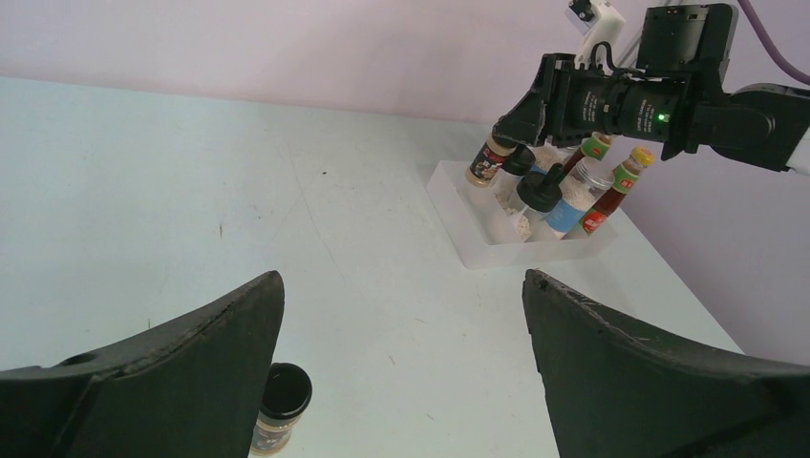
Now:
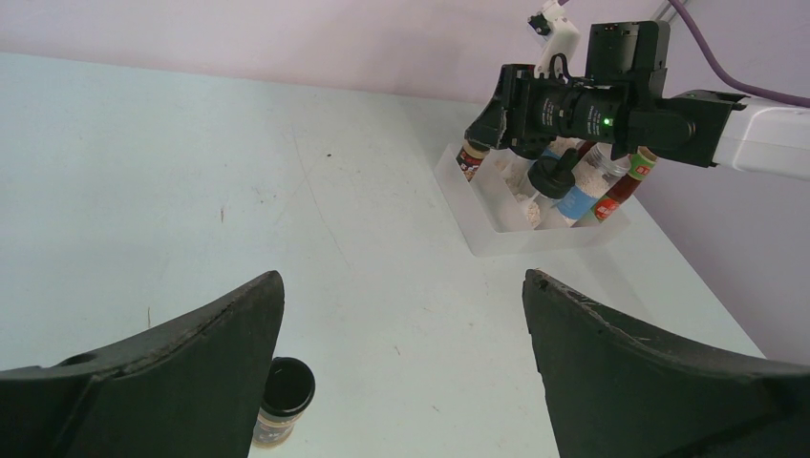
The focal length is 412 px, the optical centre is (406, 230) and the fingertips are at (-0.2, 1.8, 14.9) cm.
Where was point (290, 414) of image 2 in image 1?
[288, 417]
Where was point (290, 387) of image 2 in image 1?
[287, 391]
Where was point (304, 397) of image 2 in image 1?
[301, 401]
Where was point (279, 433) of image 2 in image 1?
[277, 439]
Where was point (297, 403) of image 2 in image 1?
[294, 406]
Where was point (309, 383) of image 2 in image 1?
[305, 387]
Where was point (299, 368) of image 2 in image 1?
[296, 373]
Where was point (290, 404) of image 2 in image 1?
[288, 407]
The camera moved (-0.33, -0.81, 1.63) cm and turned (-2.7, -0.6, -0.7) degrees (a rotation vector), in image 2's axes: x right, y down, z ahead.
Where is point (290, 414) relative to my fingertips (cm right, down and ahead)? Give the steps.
Same point in image 1: (288, 417)
Lens distortion: small
Without the rotation = (288, 417) rotated by (2.7, 0.6, 0.7) degrees = (293, 392)
Shift in y = 392 - 414 = -22 px
Pixels from centre = 392 - 230 = 162 px
Depth = (focal length · move down - pixels from centre · move ahead) / shift = (412 · (-0.81) - 162 · 1.63) / (-22) = (-333.72 - 264.06) / (-22) = -597.78 / (-22) = 27.2 cm
Right of the camera = (x - centre x) · depth / focal length = (290 - 406) · 27.2 / 412 = -7.7 cm
Down from the camera = (y - centre y) · depth / focal length = (414 - 230) · 27.2 / 412 = 12.1 cm
Offset = (right, down, depth) - fingertips = (-7.7, 12.1, 27.2) - (-0.2, 1.8, 14.9) = (-7.5, 10.3, 12.3) cm
Between the fingers? no
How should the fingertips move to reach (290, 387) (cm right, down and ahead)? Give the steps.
Same point in image 1: (287, 391)
Lens distortion: small
Without the rotation = (287, 391) rotated by (2.7, 0.6, 0.7) degrees = (292, 367)
Shift in y = 367 - 387 = -20 px
Pixels from centre = 367 - 230 = 137 px
Depth = (focal length · move down - pixels from centre · move ahead) / shift = (412 · (-0.81) - 137 · 1.63) / (-20) = (-333.72 - 223.31) / (-20) = -557.03 / (-20) = 27.9 cm
Right of the camera ≈ -8.0 cm
Down from the camera ≈ 10.7 cm
Offset = (right, down, depth) - fingertips = (-8.0, 10.7, 27.9) - (-0.2, 1.8, 14.9) = (-7.8, 8.9, 13.0) cm
Between the fingers? no
